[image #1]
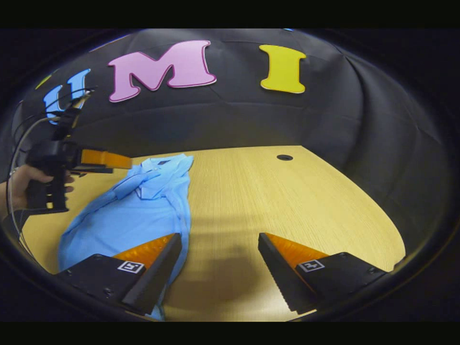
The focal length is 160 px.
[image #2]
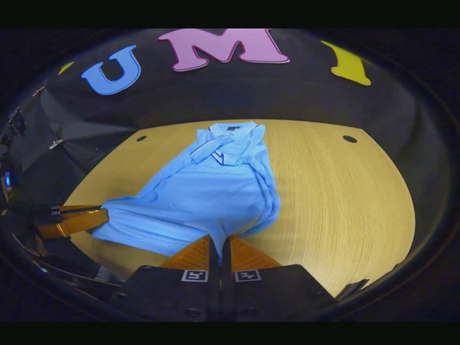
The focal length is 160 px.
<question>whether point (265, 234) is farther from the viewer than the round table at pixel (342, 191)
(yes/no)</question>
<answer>no</answer>
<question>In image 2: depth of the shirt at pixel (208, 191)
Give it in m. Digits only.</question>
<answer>0.354</answer>
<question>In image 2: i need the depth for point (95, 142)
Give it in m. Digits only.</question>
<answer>0.751</answer>
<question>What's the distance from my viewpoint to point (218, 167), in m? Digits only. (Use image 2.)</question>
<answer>0.423</answer>
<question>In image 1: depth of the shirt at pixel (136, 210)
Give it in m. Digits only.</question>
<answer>0.295</answer>
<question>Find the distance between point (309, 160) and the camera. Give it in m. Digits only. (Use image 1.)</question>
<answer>0.505</answer>
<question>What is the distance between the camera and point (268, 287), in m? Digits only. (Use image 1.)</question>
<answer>0.132</answer>
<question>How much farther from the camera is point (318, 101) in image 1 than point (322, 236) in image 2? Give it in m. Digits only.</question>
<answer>0.283</answer>
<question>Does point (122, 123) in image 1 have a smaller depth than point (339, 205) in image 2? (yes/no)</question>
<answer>no</answer>
